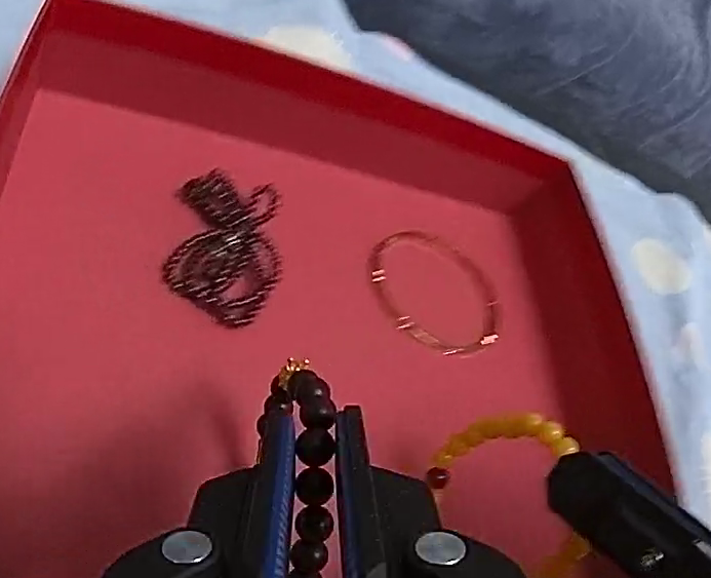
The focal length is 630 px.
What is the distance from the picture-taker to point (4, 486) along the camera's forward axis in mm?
146

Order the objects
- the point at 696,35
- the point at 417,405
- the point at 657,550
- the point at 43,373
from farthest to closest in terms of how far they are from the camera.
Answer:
the point at 696,35
the point at 417,405
the point at 43,373
the point at 657,550

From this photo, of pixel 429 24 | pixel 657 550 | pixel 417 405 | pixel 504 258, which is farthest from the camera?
pixel 429 24

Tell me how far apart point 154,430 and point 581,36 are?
87.1 cm

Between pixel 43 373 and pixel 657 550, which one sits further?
pixel 43 373

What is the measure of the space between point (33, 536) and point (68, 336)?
0.204ft

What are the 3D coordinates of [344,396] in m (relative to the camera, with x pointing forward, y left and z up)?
(0.216, 0.004, -0.037)

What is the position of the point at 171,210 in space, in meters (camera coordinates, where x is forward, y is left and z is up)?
(0.219, 0.066, 0.028)

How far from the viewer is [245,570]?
0.078 meters

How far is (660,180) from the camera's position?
46.6cm

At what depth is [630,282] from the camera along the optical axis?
354 millimetres

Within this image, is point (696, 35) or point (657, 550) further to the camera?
point (696, 35)

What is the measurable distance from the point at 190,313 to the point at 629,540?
0.487 feet

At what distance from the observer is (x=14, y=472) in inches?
5.87

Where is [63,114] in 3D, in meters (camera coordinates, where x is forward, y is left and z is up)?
(0.214, 0.110, 0.065)

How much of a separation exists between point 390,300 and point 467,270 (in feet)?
0.164

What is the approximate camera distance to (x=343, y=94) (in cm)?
24.0

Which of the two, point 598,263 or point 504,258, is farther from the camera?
point 504,258

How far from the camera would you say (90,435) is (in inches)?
6.55

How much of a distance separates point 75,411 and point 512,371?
176mm

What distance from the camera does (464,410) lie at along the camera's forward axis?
24.0 centimetres

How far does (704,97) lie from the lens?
968 mm

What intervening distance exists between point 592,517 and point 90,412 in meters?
0.140
